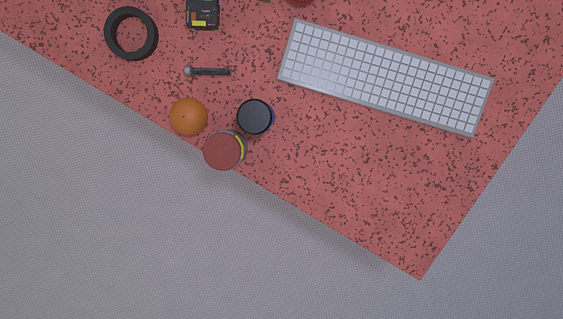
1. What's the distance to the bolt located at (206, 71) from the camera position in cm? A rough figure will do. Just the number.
70
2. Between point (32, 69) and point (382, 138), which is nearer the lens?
point (382, 138)
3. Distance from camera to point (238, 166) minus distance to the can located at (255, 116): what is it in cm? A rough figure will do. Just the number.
14
